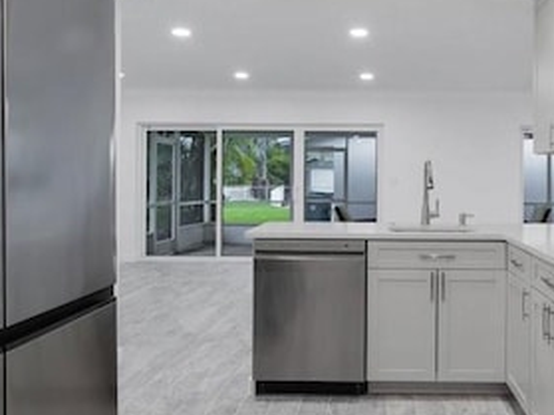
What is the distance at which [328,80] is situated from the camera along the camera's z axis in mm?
7567

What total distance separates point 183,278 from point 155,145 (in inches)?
95.1

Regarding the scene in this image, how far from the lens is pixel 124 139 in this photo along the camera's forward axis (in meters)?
8.65

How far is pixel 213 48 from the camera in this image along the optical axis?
6.09 meters

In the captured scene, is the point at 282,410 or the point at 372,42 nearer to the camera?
the point at 282,410

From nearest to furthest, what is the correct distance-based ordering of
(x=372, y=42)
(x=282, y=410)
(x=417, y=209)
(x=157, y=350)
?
(x=282, y=410)
(x=157, y=350)
(x=372, y=42)
(x=417, y=209)

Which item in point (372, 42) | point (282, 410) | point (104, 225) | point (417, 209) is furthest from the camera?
point (417, 209)

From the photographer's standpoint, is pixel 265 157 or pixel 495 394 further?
pixel 265 157

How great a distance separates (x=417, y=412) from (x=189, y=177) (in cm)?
638

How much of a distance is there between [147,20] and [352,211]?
14.1 feet

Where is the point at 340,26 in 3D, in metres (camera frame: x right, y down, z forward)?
(0.56, -1.57, 5.06)

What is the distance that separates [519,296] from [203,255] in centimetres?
647

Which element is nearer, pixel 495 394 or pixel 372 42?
pixel 495 394

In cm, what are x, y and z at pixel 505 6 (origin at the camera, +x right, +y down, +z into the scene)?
(170, -150, 415)

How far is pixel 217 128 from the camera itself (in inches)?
342

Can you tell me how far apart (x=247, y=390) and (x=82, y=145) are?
7.21 ft

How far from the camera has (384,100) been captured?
8317mm

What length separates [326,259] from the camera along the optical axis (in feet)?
10.7

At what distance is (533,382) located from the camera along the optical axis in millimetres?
2485

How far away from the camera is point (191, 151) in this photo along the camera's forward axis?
886 centimetres

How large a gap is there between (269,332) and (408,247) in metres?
0.89

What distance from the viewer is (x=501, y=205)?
818cm

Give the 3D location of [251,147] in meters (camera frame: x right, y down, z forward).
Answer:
(-0.33, -0.87, 8.73)
